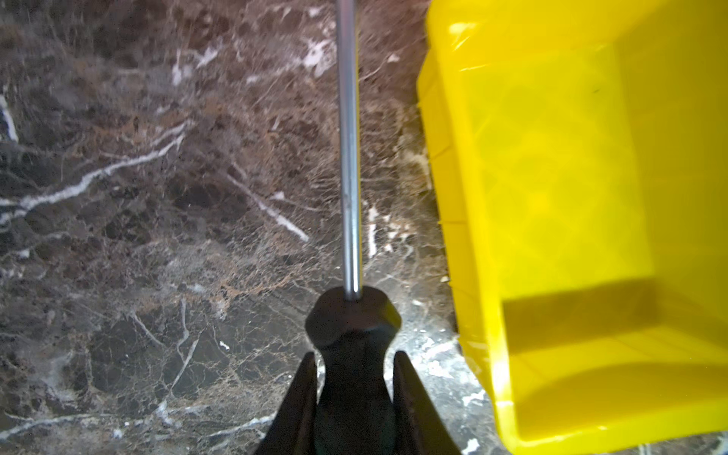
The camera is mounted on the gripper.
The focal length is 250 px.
> What distance separates the bench at x=157, y=197 from the camera? Answer in mm.
211 mm
> What distance separates the spot at x=83, y=186 from the camera? Answer in mm.
211 mm
> Distance of the spot at x=627, y=74 from the lens? Answer in mm.
198 mm
> Straight-line distance, the spot at x=595, y=386 to the bench at x=157, y=197? Answer in mm.
342 mm
